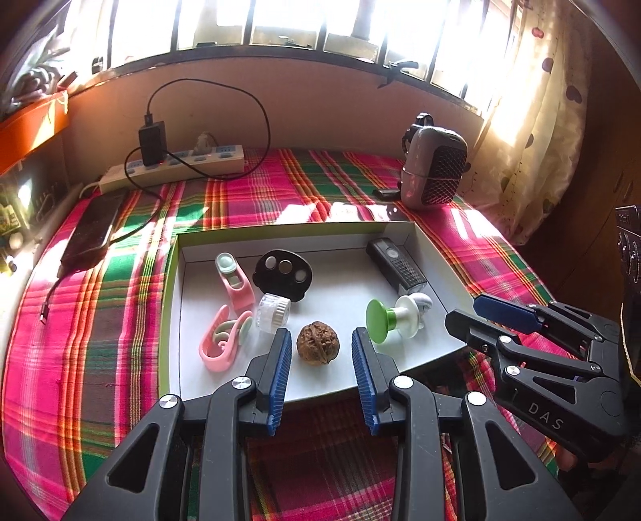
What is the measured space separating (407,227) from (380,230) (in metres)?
0.035

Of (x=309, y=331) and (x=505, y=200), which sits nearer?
(x=309, y=331)

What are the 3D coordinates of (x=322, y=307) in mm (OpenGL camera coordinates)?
(2, -29, -202)

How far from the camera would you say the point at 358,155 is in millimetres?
501

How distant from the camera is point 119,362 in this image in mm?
132

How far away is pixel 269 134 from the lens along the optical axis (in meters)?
0.425

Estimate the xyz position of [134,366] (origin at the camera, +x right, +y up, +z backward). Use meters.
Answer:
(-0.137, -0.069, -0.135)

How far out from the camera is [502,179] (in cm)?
56.2

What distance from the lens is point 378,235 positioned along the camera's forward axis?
0.254 m

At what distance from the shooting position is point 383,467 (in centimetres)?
12.0

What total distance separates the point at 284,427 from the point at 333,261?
0.512ft

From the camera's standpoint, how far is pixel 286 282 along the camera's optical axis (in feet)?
0.640

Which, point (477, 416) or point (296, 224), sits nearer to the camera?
point (477, 416)

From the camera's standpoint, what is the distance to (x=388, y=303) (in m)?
0.216

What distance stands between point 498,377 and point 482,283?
0.213 metres

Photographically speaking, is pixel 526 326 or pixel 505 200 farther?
pixel 505 200

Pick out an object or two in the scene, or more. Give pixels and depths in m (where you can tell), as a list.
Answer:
- phone (94,231)
- walnut (317,343): 0.152 m
- plaid cloth (100,321)
- box (281,231): 0.215 m

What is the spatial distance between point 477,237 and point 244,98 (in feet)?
1.578
